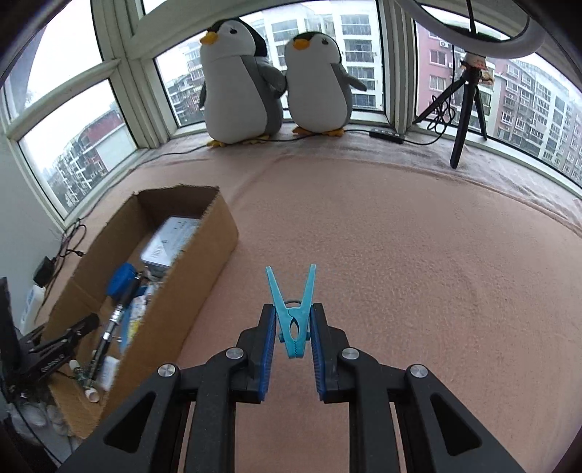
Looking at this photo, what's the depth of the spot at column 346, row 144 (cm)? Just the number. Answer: 35.8
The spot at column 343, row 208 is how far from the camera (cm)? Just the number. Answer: 24.9
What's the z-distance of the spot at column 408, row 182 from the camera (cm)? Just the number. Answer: 26.5
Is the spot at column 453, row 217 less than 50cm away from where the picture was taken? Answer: yes
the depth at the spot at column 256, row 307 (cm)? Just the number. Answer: 18.7
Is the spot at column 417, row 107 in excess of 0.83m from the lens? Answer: no
